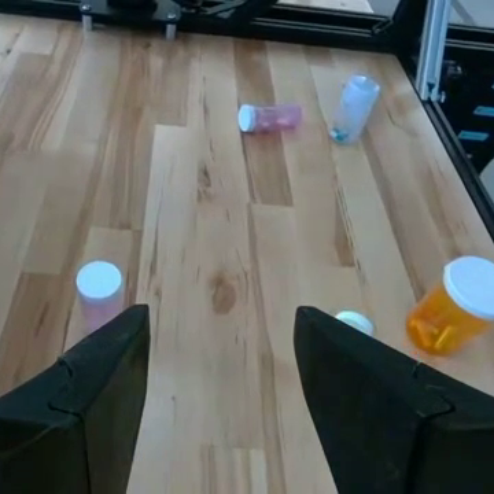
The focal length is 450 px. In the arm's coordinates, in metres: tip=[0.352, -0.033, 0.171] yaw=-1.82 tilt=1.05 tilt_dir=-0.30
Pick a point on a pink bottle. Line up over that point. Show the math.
Pink bottle: at (99, 288)
Spot straight below the gripper: (179, 492)
Gap right in the picture ≈ -0.053 m
Gap up in the picture ≈ 0.093 m
Picture right, in the arm's axes = (cos(yaw), sin(yaw)) = (cos(-1.82), sin(-1.82)) = (-0.247, -0.969)
Picture up, in the arm's axes = (-sin(yaw), cos(yaw)) = (0.969, -0.247)
Move = gap right × picture right + gap up × picture up = -0.053 × (-0.247, -0.969) + 0.093 × (0.969, -0.247) = (0.103, 0.028) m
Goal = tip + move = (0.352, -0.033) + (0.103, 0.028) = (0.455, -0.005) m
Distance to move = √(0.103² + 0.028²) = 0.107 m
Lined up before moving (within 0.02 m)? 0.107 ≥ 0.02, so no
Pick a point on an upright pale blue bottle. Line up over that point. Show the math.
Upright pale blue bottle: at (354, 106)
Spot straight below the gripper: (179, 492)
Gap right in the picture ≈ 0.162 m
Gap up in the picture ≈ 0.331 m
Picture right, in the arm's axes = (cos(yaw), sin(yaw)) = (cos(-1.82), sin(-1.82)) = (-0.247, -0.969)
Picture up, in the arm's axes = (-sin(yaw), cos(yaw)) = (0.969, -0.247)
Move = gap right × picture right + gap up × picture up = 0.162 × (-0.247, -0.969) + 0.331 × (0.969, -0.247) = (0.281, -0.239) m
Goal = tip + move = (0.352, -0.033) + (0.281, -0.239) = (0.633, -0.272) m
Distance to move = √(0.281² + (-0.239)²) = 0.369 m
Lined up before moving (within 0.02 m)? 0.369 ≥ 0.02, so no
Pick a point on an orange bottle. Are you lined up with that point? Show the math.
Orange bottle: at (459, 306)
Spot straight below the gripper: (179, 492)
Gap right in the picture ≈ 0.171 m
Gap up in the picture ≈ 0.096 m
Picture right, in the arm's axes = (cos(yaw), sin(yaw)) = (cos(-1.82), sin(-1.82)) = (-0.247, -0.969)
Picture up, in the arm's axes = (-sin(yaw), cos(yaw)) = (0.969, -0.247)
Move = gap right × picture right + gap up × picture up = 0.171 × (-0.247, -0.969) + 0.096 × (0.969, -0.247) = (0.051, -0.189) m
Goal = tip + move = (0.352, -0.033) + (0.051, -0.189) = (0.403, -0.222) m
Distance to move = √(0.051² + (-0.189)²) = 0.196 m
Lined up (within 0.02 m)? 0.196 ≥ 0.02, so no
